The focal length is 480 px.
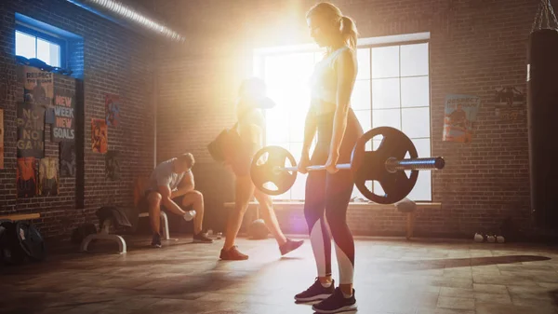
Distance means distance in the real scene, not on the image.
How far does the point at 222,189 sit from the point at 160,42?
2.55m

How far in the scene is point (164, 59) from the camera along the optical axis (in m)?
8.43

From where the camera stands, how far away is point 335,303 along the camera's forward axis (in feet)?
8.91

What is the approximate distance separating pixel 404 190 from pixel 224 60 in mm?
5875

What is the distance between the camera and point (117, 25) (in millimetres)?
7723

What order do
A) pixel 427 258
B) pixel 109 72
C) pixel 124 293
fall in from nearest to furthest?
pixel 124 293, pixel 427 258, pixel 109 72

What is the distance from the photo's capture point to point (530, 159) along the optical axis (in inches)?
159

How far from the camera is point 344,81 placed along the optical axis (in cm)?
260

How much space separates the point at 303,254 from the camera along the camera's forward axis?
5.11 m

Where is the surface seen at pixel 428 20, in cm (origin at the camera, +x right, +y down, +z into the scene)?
(214, -194, 683)

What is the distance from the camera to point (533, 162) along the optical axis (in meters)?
3.94

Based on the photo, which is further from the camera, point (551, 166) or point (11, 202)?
point (11, 202)

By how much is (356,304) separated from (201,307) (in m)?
0.96

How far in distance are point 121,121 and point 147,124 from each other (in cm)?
63

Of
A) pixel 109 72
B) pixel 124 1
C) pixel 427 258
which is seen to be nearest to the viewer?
pixel 427 258

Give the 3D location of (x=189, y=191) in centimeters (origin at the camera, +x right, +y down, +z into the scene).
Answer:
(-124, 48, 659)

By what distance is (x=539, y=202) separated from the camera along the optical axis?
12.8 feet

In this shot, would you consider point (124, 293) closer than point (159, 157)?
Yes

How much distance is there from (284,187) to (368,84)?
4432 millimetres

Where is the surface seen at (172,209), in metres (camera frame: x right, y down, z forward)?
(-1.38, 0.68, 6.20)

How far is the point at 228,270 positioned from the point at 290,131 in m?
3.85

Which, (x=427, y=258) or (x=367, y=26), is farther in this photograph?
(x=367, y=26)

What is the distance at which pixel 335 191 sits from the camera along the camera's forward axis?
2.67m
